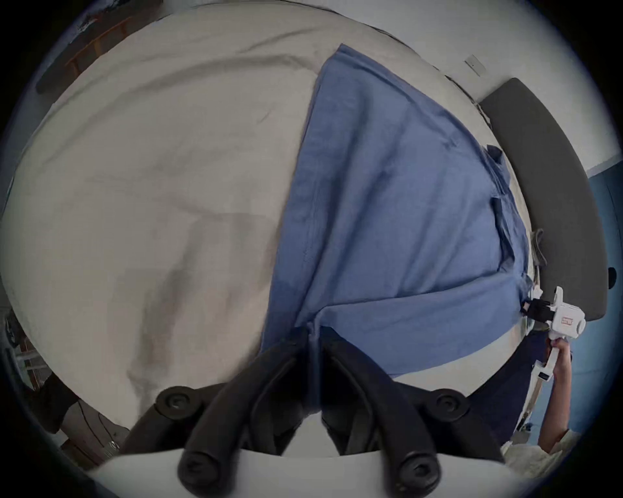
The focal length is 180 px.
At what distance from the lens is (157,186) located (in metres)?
0.09

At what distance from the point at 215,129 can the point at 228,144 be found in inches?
0.82

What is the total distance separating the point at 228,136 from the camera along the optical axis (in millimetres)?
112

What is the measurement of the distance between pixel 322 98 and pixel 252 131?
8.3 centimetres

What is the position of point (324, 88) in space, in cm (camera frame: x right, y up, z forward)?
(1.4, 16.5, 14.2)

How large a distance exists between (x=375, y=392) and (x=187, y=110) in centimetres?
21.6

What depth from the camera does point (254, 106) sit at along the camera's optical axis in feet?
0.40

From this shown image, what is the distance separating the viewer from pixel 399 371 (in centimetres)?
13.4

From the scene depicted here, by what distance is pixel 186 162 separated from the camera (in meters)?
0.10

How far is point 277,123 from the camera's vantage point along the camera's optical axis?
12.6 cm

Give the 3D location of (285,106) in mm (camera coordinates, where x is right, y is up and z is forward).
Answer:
(-23, 126, 131)

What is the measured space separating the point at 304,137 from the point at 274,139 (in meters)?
0.02

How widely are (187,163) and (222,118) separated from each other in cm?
4.9

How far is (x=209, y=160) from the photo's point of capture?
10.6cm

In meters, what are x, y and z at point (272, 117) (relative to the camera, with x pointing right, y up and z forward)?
(-0.033, 0.109, 0.125)

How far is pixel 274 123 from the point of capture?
12.5 centimetres

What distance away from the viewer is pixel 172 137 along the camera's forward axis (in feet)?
0.32

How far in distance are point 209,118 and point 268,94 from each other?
0.194ft
